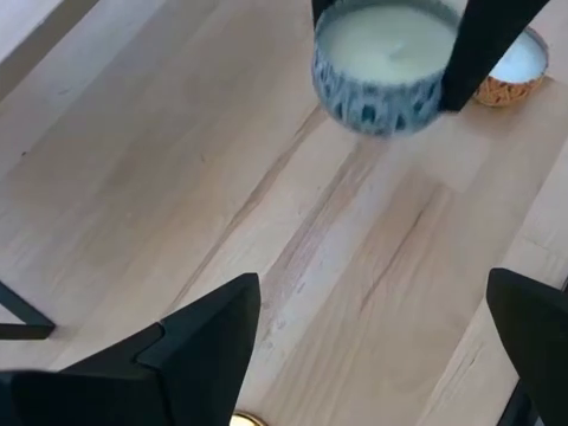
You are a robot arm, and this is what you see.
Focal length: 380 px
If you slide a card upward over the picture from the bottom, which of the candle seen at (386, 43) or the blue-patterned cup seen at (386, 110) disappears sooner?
the blue-patterned cup

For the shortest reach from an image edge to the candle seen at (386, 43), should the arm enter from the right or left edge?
right

